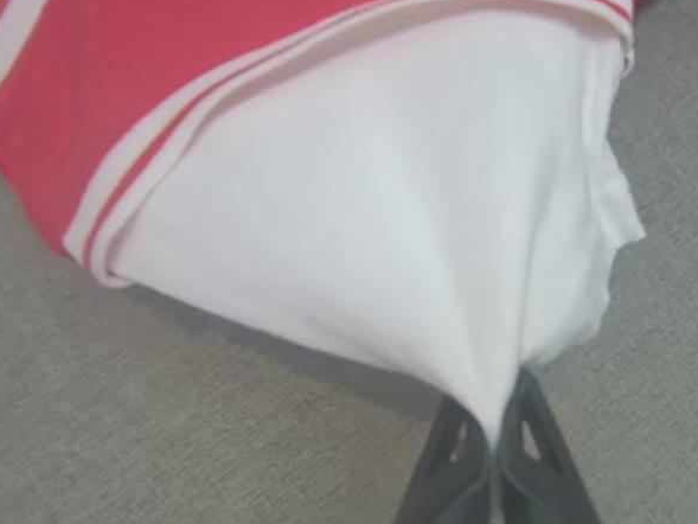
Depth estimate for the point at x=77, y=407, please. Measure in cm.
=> Its depth is about 16.7 cm.
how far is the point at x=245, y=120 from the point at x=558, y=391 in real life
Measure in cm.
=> Approximately 10.6 cm.
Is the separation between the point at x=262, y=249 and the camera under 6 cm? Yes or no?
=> no
